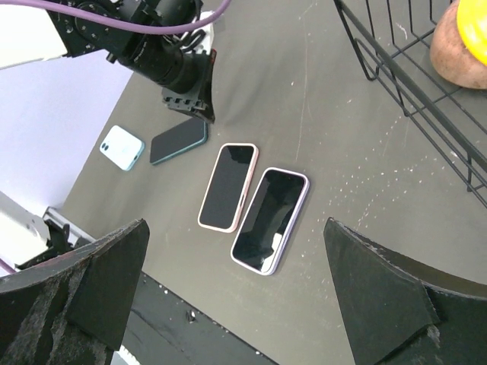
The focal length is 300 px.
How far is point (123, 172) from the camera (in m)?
0.672
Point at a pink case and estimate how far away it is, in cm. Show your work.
Location: (227, 186)
Endpoints: (215, 229), (242, 143)
Apparent size = sqrt((242 - 215)^2 + (229 - 143)^2) = 90 px
Actual size ≈ 15.2 cm
Distance = focal length * actual size / apparent size = 300 * 15.2 / 90 = 50.7 cm
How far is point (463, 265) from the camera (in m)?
0.307
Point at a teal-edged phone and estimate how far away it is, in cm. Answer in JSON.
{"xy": [179, 140], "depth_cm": 60.8}
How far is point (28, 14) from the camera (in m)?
0.282
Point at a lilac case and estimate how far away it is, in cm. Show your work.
Location: (270, 219)
Endpoints: (249, 269), (291, 171)
Apparent size = sqrt((291 - 249)^2 + (269 - 171)^2) = 107 px
Actual size ≈ 15.3 cm
Distance = focal length * actual size / apparent size = 300 * 15.3 / 107 = 42.9 cm
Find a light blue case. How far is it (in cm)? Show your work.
Location: (122, 147)
Endpoints: (112, 161), (130, 134)
Apparent size = sqrt((130 - 112)^2 + (161 - 134)^2) = 32 px
Actual size ≈ 7.6 cm
Distance = focal length * actual size / apparent size = 300 * 7.6 / 32 = 71.2 cm
